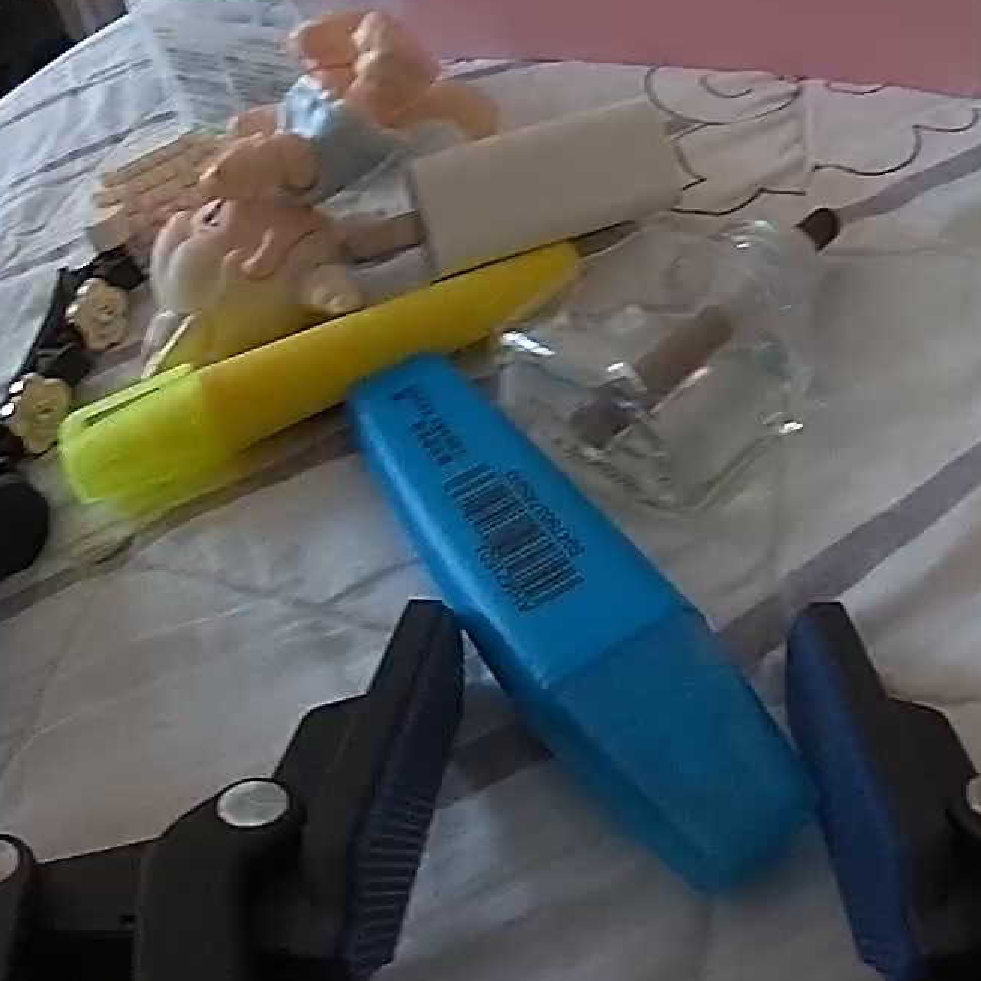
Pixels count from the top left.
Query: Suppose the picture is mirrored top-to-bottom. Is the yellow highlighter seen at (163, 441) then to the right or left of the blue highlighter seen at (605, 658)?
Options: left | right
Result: left
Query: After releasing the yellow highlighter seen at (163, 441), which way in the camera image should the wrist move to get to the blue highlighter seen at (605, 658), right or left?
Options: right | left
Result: right
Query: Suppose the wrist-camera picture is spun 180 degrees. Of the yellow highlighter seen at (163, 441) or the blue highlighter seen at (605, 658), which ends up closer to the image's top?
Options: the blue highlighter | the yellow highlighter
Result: the blue highlighter
